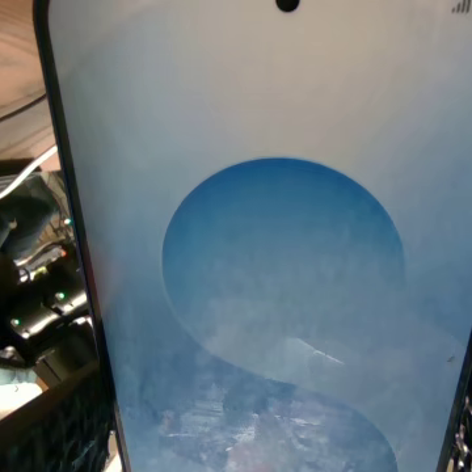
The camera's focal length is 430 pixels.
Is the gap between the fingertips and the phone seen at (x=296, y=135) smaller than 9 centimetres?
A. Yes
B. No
A.

